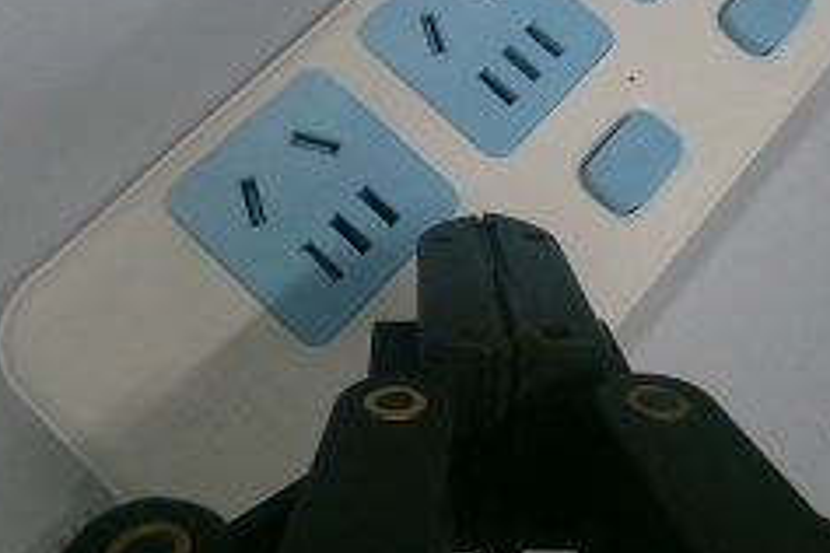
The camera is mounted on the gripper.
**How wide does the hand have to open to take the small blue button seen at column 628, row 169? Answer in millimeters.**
About 11 mm.

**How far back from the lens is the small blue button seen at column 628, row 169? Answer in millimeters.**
About 128 mm.

